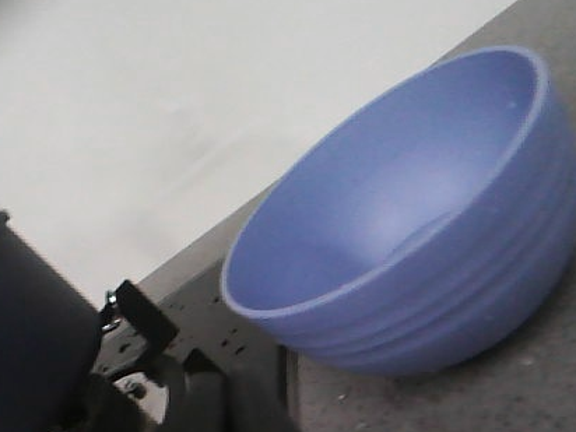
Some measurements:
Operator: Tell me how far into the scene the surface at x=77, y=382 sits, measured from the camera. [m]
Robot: 0.328 m.
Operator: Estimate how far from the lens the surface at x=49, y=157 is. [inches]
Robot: 23.1 in.
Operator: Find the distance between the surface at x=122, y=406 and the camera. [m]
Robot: 0.374 m.
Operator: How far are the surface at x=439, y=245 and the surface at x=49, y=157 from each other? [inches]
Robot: 18.2 in.
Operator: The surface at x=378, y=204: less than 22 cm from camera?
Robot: No.
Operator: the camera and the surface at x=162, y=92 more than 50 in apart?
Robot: No.
